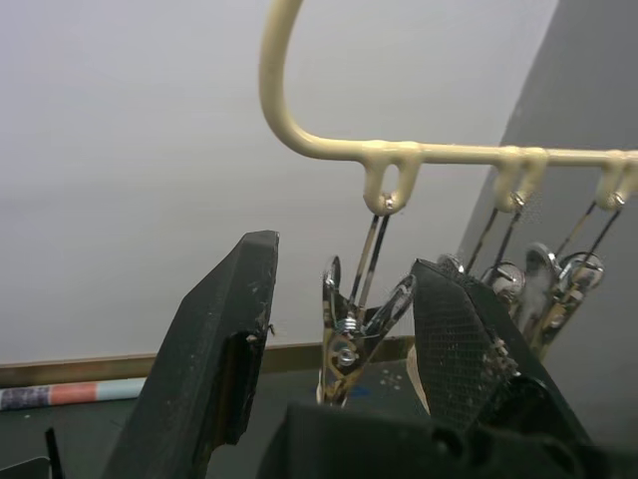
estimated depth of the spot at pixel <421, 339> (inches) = 3.7
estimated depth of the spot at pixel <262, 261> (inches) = 3.2
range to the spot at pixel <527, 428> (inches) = 2.5
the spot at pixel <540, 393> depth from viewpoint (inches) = 2.4
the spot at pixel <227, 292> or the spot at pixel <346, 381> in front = spot at pixel <227, 292>
